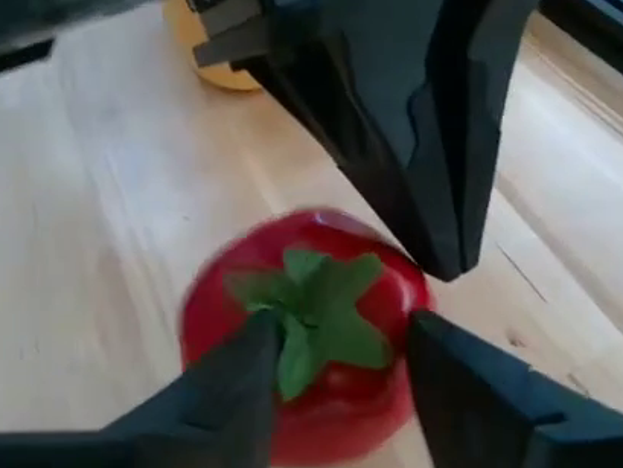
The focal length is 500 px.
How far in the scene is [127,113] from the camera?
245mm

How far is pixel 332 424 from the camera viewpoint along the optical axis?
0.331ft

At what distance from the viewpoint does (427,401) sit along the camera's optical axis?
3.59 inches

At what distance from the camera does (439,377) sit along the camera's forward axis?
8.5cm

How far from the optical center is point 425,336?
9.2 cm

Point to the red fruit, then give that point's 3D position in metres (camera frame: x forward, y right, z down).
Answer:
(303, 328), at (0.104, -0.002, 0.020)

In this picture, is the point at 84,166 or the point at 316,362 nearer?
the point at 316,362

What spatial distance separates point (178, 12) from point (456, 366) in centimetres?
21.2

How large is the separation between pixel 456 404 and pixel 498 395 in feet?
0.044

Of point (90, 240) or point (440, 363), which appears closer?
point (440, 363)

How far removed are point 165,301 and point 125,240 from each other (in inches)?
1.40

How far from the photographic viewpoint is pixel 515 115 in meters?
0.229

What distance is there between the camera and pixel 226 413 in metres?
0.061

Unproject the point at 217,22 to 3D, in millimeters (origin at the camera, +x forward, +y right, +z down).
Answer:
(88, -17, -38)

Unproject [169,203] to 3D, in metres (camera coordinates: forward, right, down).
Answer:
(0.210, -0.060, -0.013)

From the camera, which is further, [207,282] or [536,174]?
[536,174]

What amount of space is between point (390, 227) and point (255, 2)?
65 mm

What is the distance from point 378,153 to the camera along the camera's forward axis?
10.1 cm
